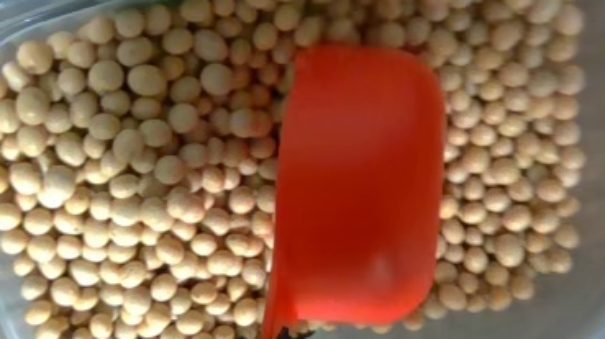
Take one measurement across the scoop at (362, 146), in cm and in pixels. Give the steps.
True span ~ 5.6 cm
Edges: (345, 321), (373, 47)
Apparent span = sqrt((373 - 345)**2 + (321 - 47)**2) = 275 px
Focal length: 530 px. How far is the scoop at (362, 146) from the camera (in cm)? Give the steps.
Distance from the camera = focal length * true span / apparent span = 530 * 5.6 / 275 = 10.8 cm
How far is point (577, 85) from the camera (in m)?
0.123
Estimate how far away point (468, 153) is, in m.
0.129
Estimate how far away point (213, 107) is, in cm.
11.9
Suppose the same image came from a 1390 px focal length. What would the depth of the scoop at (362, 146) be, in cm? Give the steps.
Distance from the camera = focal length * true span / apparent span = 1390 * 5.6 / 275 = 28.3 cm
